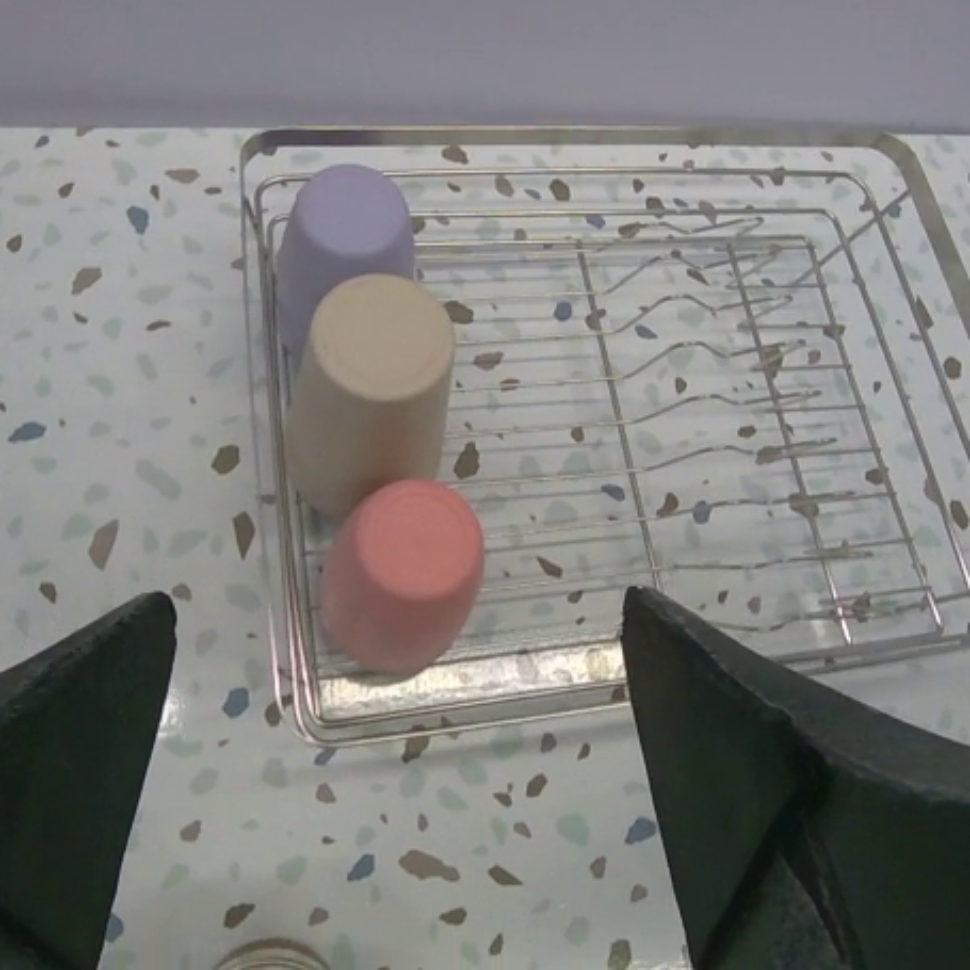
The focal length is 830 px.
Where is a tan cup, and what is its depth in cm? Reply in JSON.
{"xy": [374, 382], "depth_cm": 33.5}
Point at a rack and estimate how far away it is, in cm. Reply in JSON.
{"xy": [719, 406], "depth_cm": 54.4}
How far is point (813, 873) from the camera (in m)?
0.08
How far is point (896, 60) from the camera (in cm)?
59.6
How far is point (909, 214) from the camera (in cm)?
63.6
